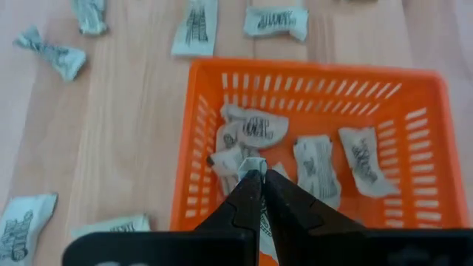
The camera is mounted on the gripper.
the orange tray located at [421, 100] left or right of hand:
Right
jaw tips to the orange tray located at [421, 100] forward along the approach axis:
5.1 centimetres
Up or down in image to aim the fingers at the orange tray located at [421, 100]:
Up
